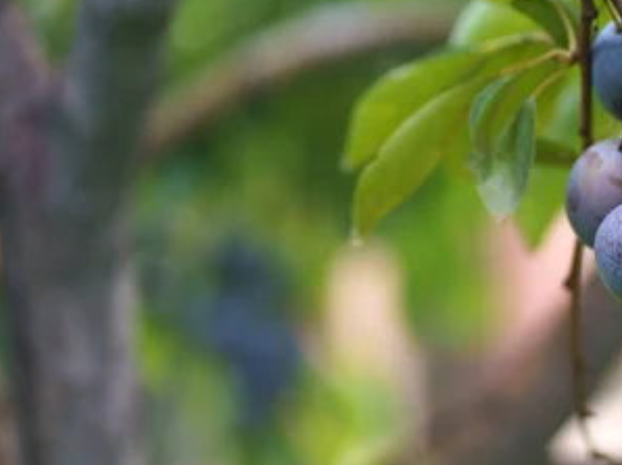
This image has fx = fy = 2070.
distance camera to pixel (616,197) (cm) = 47.6
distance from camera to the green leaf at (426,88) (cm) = 57.1
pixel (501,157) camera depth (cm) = 49.1
